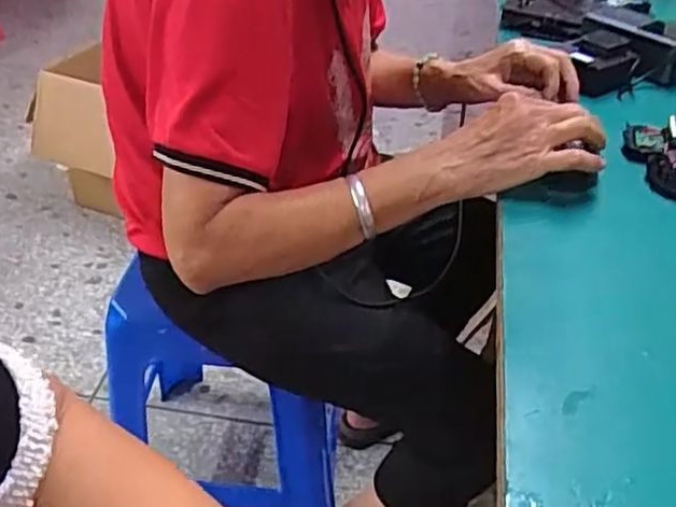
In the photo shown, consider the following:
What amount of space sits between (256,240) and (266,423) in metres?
0.816

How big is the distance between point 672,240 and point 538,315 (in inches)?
5.81

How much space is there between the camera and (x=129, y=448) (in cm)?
32.2

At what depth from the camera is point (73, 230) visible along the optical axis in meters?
1.867

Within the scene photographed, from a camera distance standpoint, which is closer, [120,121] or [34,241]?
[120,121]

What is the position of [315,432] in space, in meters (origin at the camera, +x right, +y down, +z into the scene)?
(-0.041, 0.334, 1.298)

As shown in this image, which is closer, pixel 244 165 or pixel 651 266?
pixel 651 266

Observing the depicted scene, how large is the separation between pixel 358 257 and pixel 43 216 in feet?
4.531

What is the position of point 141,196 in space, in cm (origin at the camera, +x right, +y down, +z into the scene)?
(-22.3, -6.3, 80.7)

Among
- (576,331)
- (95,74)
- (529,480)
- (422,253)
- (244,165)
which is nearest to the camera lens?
(529,480)

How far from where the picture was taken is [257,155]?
1.997 ft

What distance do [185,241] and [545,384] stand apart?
32.5 centimetres

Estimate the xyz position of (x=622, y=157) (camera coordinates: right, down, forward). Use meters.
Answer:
(0.262, -0.087, 0.660)

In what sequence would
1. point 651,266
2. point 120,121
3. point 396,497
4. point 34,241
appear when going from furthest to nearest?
point 34,241 > point 396,497 > point 120,121 > point 651,266

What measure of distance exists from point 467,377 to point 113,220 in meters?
1.362

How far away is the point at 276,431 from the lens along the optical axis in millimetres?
1344

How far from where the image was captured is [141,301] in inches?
36.24

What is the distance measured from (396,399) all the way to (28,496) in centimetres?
57.3

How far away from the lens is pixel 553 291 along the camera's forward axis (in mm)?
506

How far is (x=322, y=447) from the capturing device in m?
1.275

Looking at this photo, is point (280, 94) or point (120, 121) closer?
point (280, 94)

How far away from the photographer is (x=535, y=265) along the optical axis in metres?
0.539

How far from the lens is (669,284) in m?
0.507
